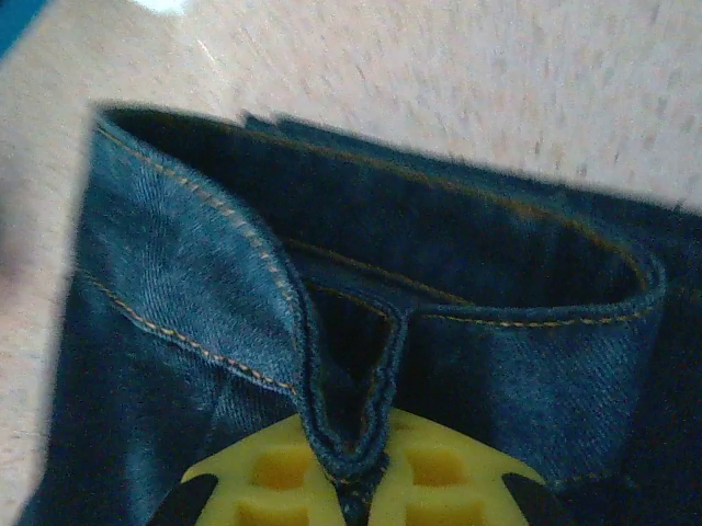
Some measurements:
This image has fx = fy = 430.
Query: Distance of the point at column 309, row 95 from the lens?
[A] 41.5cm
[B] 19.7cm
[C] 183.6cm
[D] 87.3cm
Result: [B]
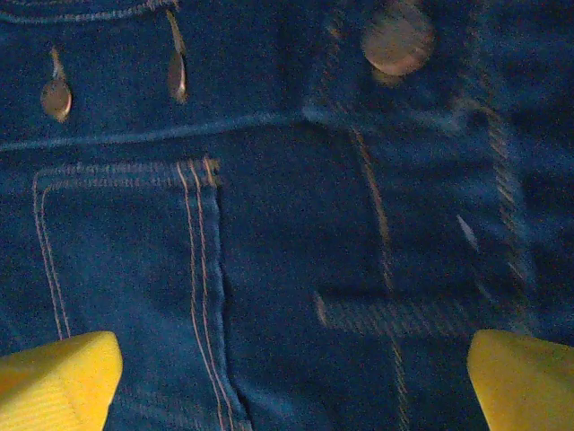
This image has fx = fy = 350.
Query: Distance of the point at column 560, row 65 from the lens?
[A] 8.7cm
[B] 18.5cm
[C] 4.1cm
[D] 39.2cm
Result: [A]
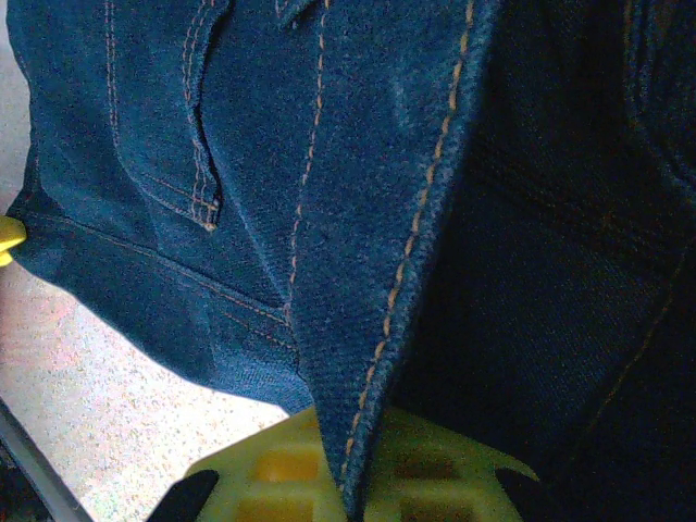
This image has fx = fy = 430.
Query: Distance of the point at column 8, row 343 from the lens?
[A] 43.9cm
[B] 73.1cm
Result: [A]
